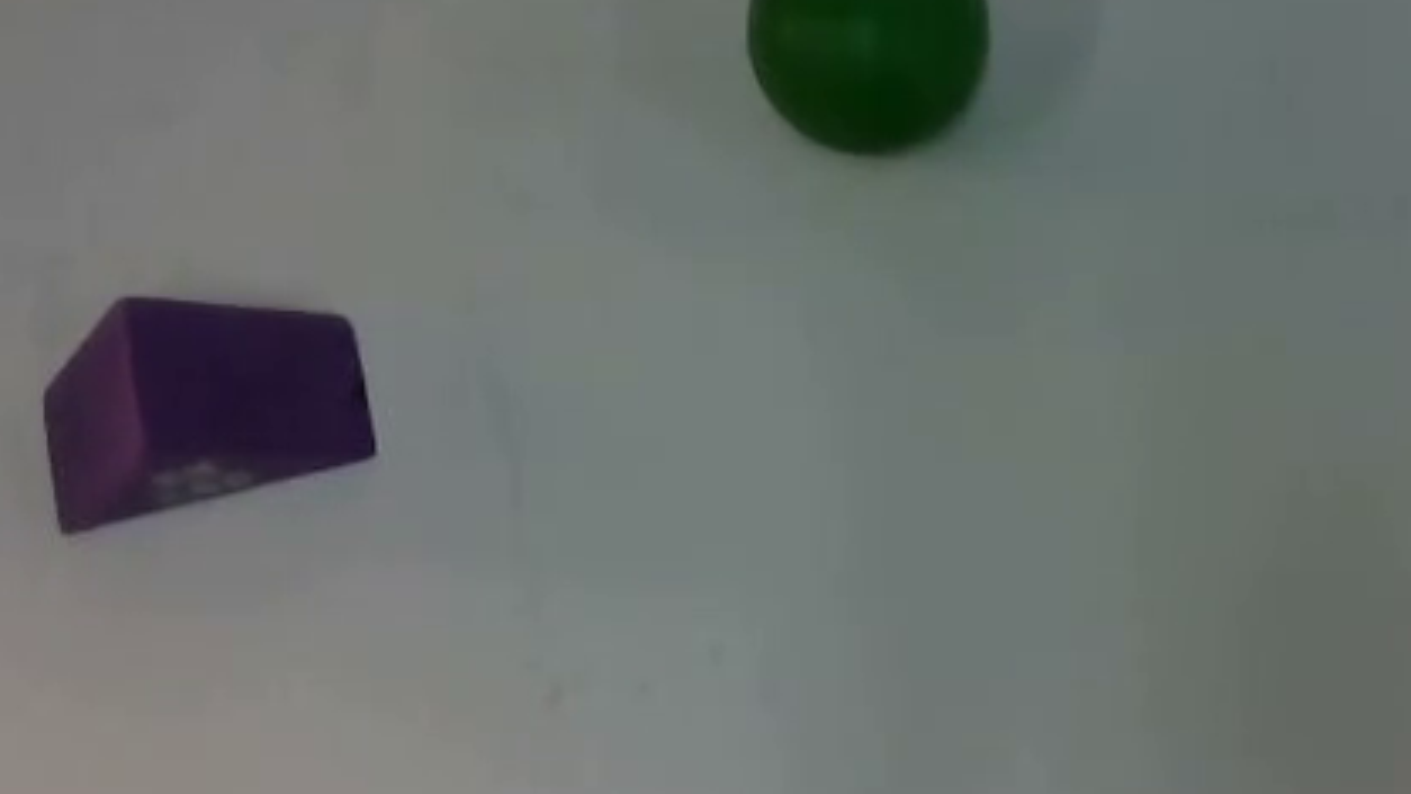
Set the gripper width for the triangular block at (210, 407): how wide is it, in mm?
Roughly 35 millimetres.
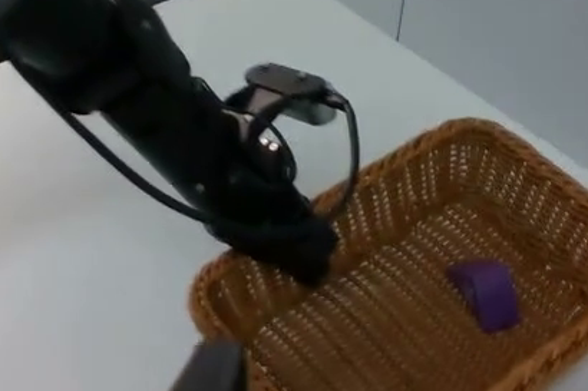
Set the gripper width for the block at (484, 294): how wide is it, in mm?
Roughly 39 millimetres.
